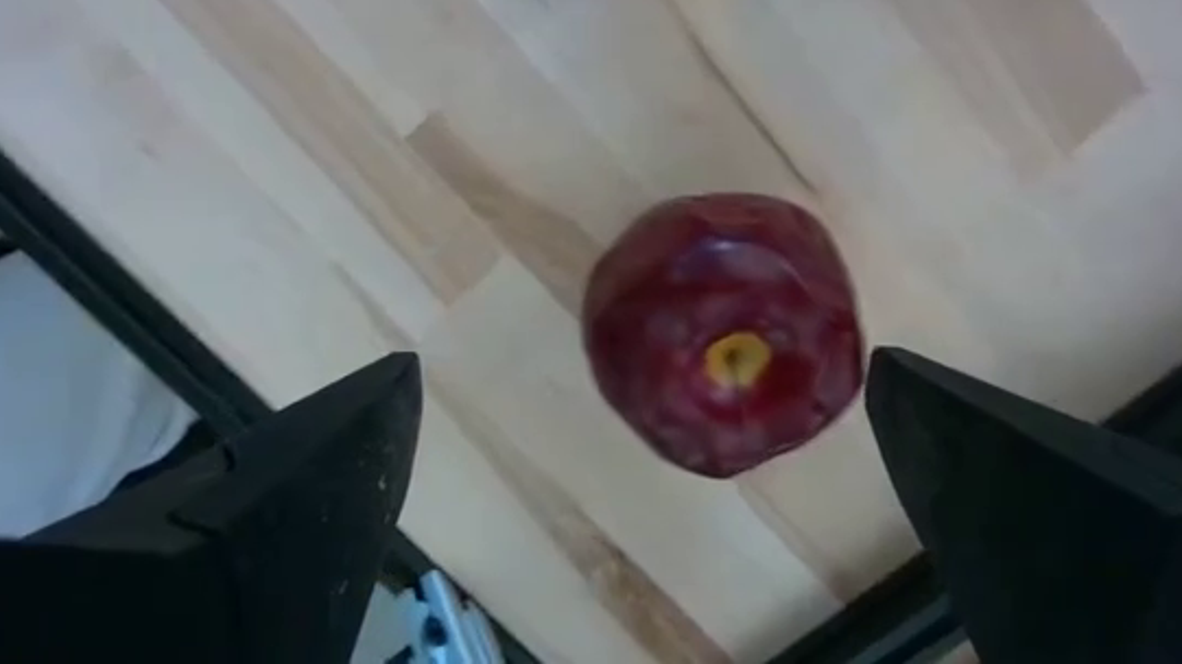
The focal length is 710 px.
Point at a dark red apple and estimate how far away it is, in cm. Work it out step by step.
Position in the image: (724, 333)
Endpoints: (664, 204), (781, 456)
Span in pixels = √((781 - 664)² + (456 - 204)²) = 278 px
True span ≈ 6.2 cm
Distance = focal length · true span / span in pixels = 710 · 6.2 / 278 = 15.8 cm
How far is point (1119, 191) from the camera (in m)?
0.216
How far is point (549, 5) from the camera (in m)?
0.207
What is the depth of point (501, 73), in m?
0.212
